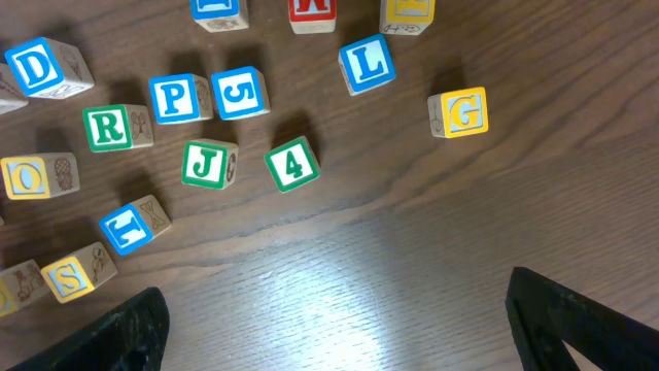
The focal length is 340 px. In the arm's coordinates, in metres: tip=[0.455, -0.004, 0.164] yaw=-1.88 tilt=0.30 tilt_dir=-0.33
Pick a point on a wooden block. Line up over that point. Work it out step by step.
Wooden block: pixel (39, 175)
Where the gripper would land: (326, 200)
Offset right in the picture ≈ -0.201 m
Offset up in the picture ≈ 0.023 m
Picture right, in the arm's axes = (cos(yaw), sin(yaw)) = (cos(-1.88), sin(-1.88)) = (-0.304, -0.953)
Picture up, in the arm's axes = (-sin(yaw), cos(yaw)) = (0.953, -0.304)
Move = offset right × picture right + offset up × picture up = -0.201 × (-0.304, -0.953) + 0.023 × (0.953, -0.304) = (0.083, 0.185) m
New position = tip + move = (0.455, -0.004) + (0.083, 0.185) = (0.538, 0.181) m
Length of the move = √(0.083² + 0.185²) = 0.203 m
Lined up before the move (within 0.02 m)? 0.203 ≥ 0.02, so no
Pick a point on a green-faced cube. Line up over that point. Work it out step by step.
Green-faced cube: pixel (117, 124)
Where the gripper would land: (326, 200)
Offset right in the picture ≈ -0.141 m
Offset up in the picture ≈ 0.058 m
Picture right, in the arm's axes = (cos(yaw), sin(yaw)) = (cos(-1.88), sin(-1.88)) = (-0.304, -0.953)
Picture up, in the arm's axes = (-sin(yaw), cos(yaw)) = (0.953, -0.304)
Move = offset right × picture right + offset up × picture up = -0.141 × (-0.304, -0.953) + 0.058 × (0.953, -0.304) = (0.098, 0.117) m
New position = tip + move = (0.455, -0.004) + (0.098, 0.117) = (0.553, 0.113) m
Length of the move = √(0.098² + 0.117²) = 0.153 m
Lined up before the move (within 0.02 m)? 0.153 ≥ 0.02, so no
